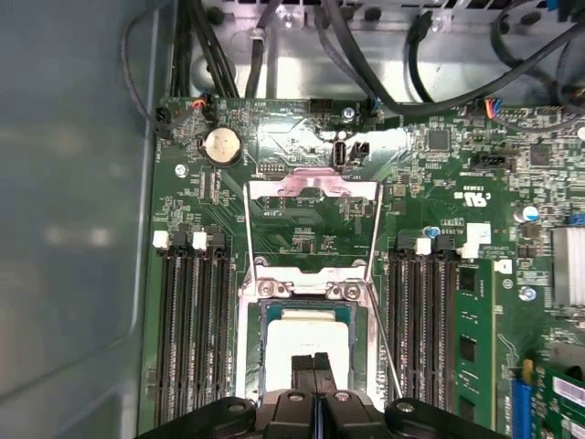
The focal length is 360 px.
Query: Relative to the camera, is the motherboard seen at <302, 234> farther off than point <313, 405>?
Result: yep
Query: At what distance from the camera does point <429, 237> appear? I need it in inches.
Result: around 7.8 inches
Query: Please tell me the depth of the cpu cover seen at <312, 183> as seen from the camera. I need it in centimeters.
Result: around 20.3 centimeters
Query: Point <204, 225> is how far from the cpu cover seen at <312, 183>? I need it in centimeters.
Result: around 6.5 centimeters
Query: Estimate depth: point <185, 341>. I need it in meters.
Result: around 0.195 meters
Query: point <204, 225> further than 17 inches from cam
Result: nope
